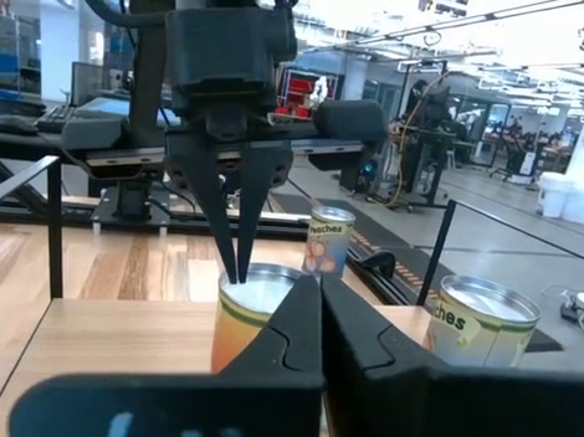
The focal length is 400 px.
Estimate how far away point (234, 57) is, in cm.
19.1
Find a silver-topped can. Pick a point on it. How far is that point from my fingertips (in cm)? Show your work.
Where the fingertips would meet: at (312, 293), depth ≈ 10.9 cm
Silver-topped can: at (331, 230), depth ≈ 62.7 cm
Ahead = object depth - fingertip depth = 62.7 - 10.9 = 51.8 cm
Right of the fingertips ≈ 7.9 cm
Down from the fingertips ≈ -1.1 cm
Straight-line distance = √(ahead² + right² + down²) = √(51.8² + 7.9² + (-1.1)²) = 52.4 cm
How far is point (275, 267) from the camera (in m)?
0.282
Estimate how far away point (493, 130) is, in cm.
474.3
